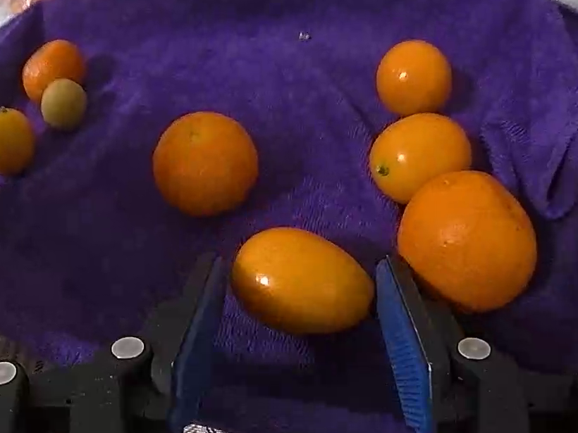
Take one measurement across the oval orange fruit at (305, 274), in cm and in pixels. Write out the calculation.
True size ≈ 2.9 cm
Endpoints: (287, 333), (318, 236)
Size in the image = sqrt((318 - 287)^2 + (333 - 236)^2) = 102 px
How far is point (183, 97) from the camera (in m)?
0.210
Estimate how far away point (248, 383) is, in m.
0.119
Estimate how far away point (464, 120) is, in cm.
16.9
